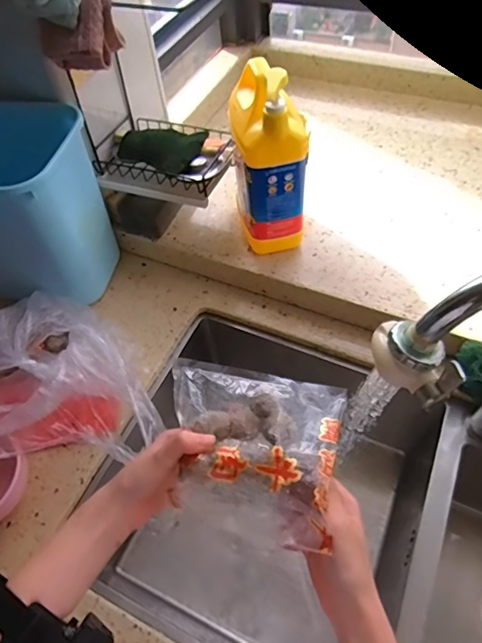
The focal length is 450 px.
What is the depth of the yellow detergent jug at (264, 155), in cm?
66.4
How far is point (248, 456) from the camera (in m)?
0.369
